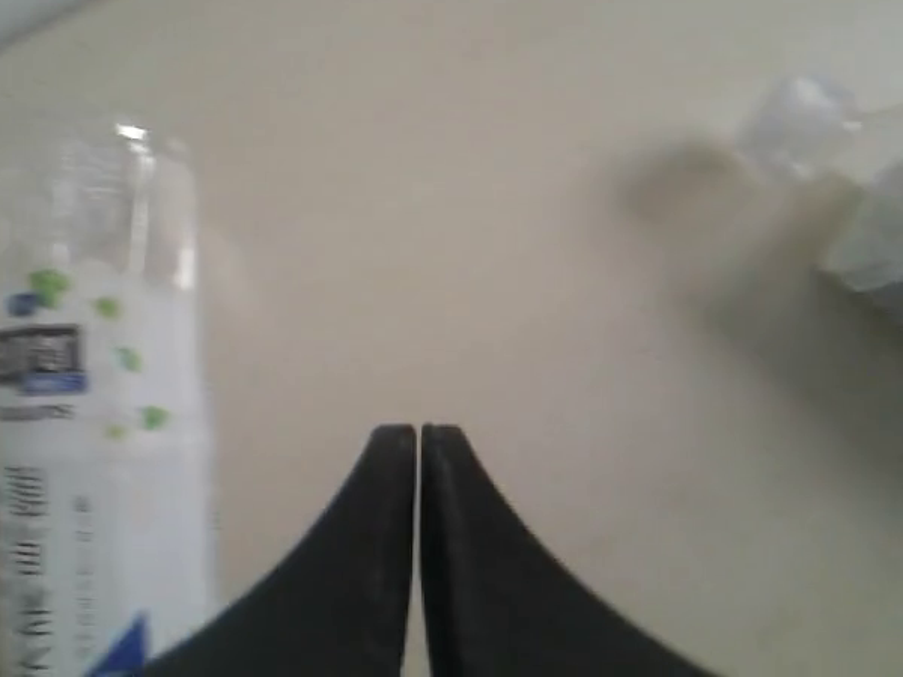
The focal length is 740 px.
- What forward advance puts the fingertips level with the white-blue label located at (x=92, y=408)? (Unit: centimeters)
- 8 centimetres
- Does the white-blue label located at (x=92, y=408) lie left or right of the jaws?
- left
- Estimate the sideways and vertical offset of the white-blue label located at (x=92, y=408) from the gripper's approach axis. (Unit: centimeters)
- left 9 centimetres, then down 3 centimetres
